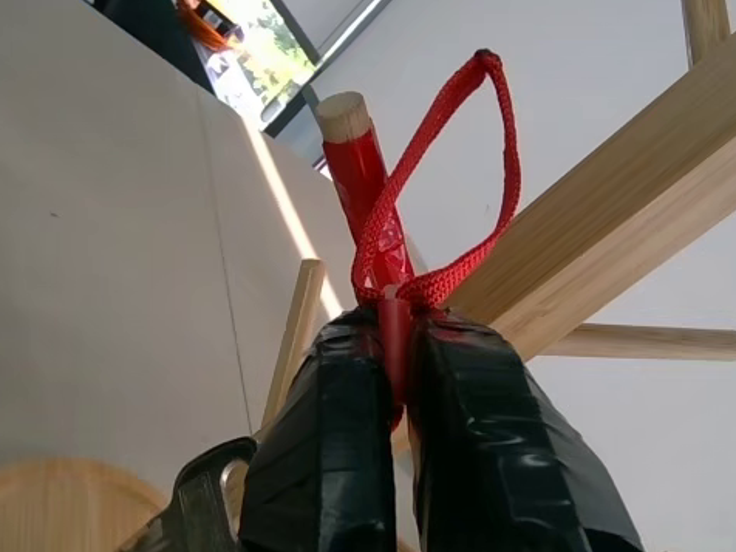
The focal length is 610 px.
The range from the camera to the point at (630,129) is 4in.
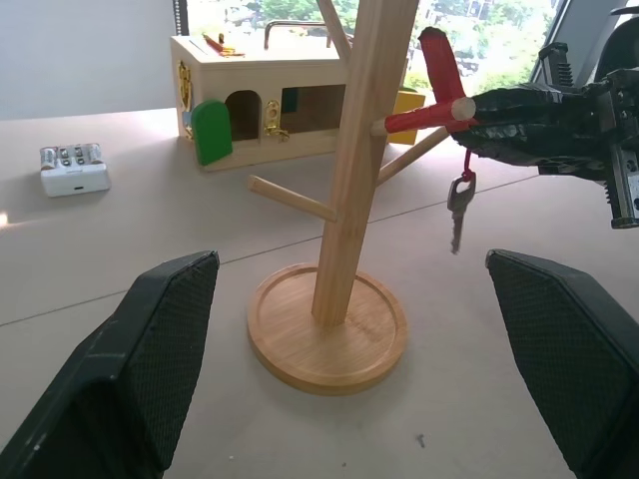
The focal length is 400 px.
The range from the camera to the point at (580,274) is 3in.
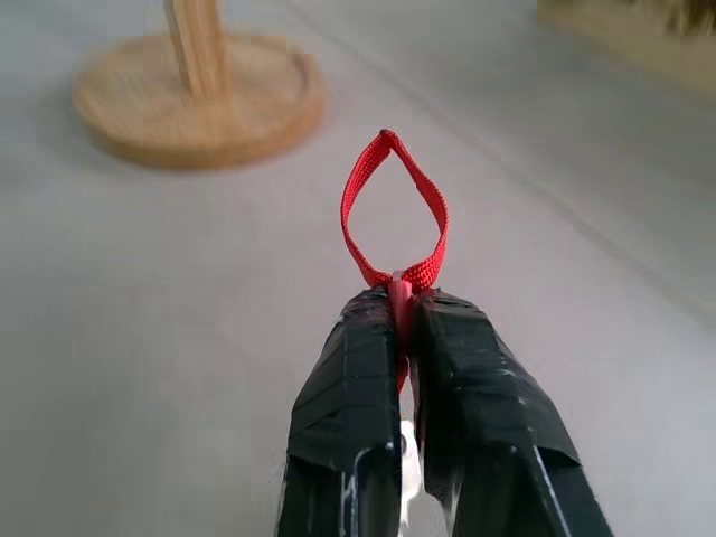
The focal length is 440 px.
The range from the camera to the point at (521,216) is 8in.
